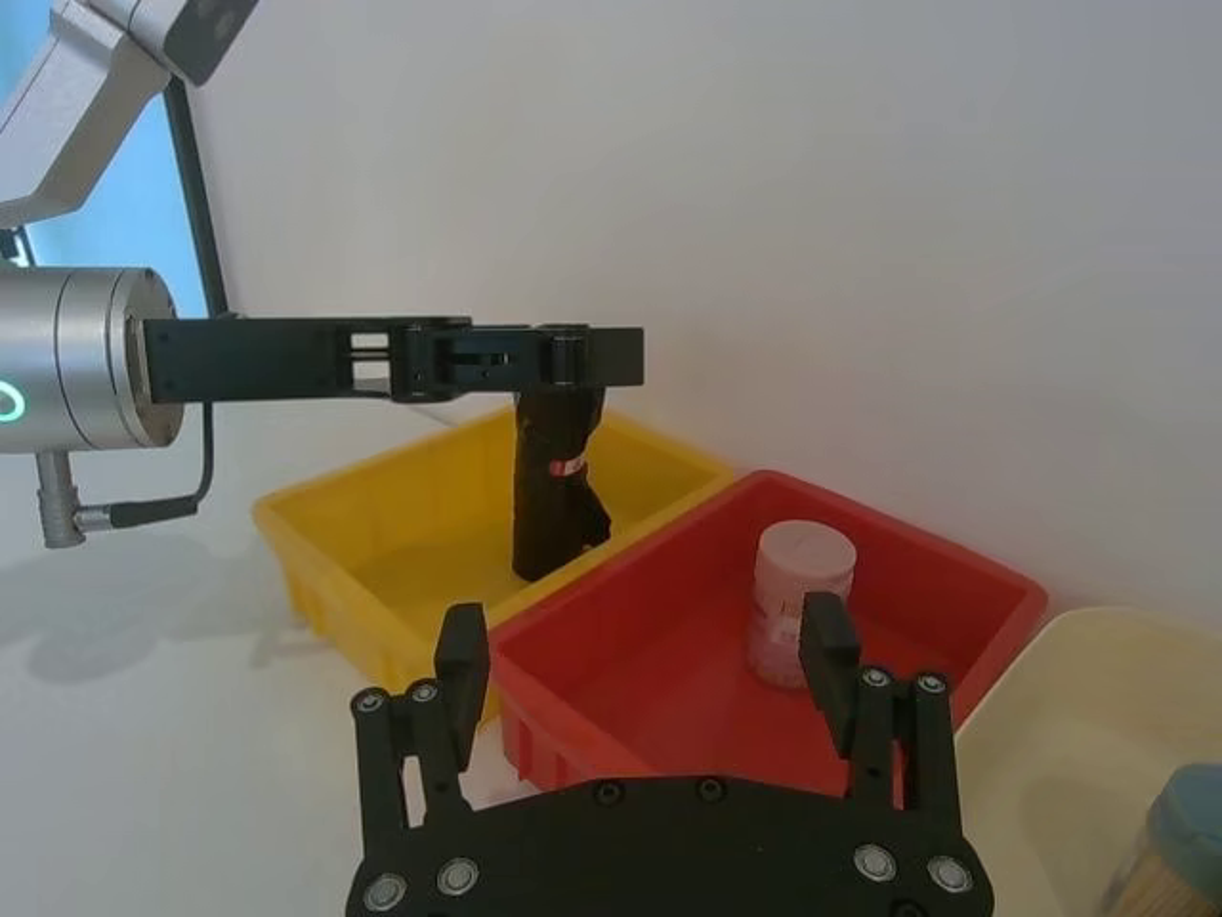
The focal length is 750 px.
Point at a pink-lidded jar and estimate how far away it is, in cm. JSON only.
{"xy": [804, 554], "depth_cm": 38.3}
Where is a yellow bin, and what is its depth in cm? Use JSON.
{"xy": [388, 539], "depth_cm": 49.6}
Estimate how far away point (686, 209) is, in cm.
47.0
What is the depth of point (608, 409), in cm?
56.6
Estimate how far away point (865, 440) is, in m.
0.450
